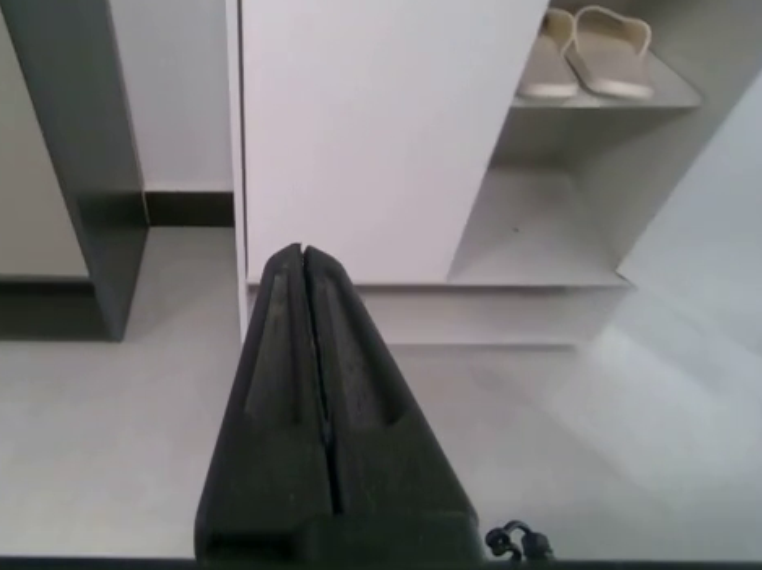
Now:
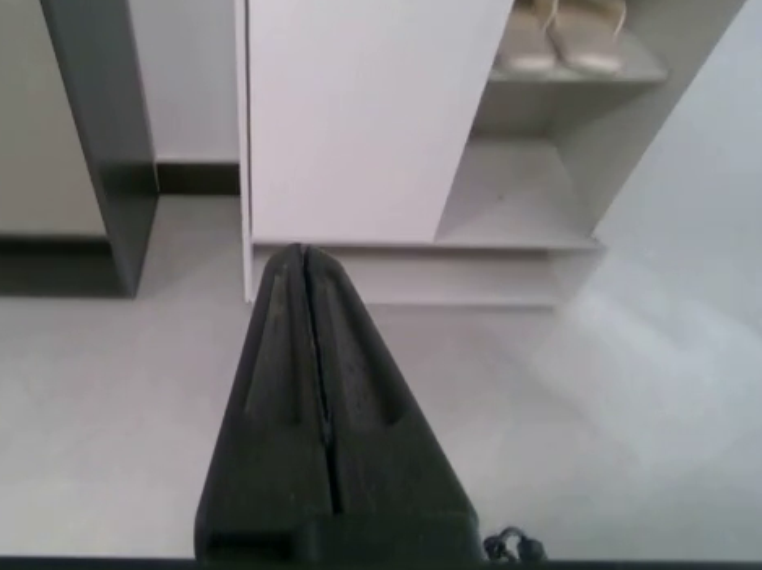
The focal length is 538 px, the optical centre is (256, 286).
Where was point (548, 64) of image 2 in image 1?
[570, 89]
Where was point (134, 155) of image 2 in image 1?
[118, 184]
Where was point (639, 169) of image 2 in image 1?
[672, 203]
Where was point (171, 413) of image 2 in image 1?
[161, 472]
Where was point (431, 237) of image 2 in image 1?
[444, 274]
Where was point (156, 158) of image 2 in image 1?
[145, 187]
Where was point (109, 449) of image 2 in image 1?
[92, 515]
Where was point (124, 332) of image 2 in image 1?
[110, 379]
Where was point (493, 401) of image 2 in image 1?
[514, 455]
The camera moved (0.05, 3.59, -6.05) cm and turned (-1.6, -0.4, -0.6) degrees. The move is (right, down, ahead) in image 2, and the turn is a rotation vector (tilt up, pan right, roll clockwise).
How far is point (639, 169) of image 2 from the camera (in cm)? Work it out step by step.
Match in image 1: (672, 203)
Lens distortion: small
Corrected for the turn = (672, 203) rotated by (1.6, 0.4, 0.6) degrees = (681, 191)
Shift in x = 681 − 639 = 42 px
Pixels from centre = 681 − 256 = 425 px
Depth = (focal length × move right − pixels from centre × move ahead) ÷ shift = (538 × 0.05 − 425 × (-6.05)) ÷ 42 = (26.9 − (-2571.25)) ÷ 42 = 2598.15 ÷ 42 = 61.9 cm
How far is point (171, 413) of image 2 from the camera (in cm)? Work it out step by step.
Match in image 1: (161, 472)
Lens distortion: small
Corrected for the turn = (161, 472) rotated by (1.6, 0.4, 0.6) degrees = (164, 454)
Shift in y = 454 − 413 = 41 px
Pixels from centre = 454 − 286 = 168 px
Depth = (focal length × move down − pixels from centre × move ahead) ÷ shift = (538 × 3.59 − 168 × (-6.05)) ÷ 41 = (1931.42 − (-1016.4)) ÷ 41 = 2947.82 ÷ 41 = 71.9 cm
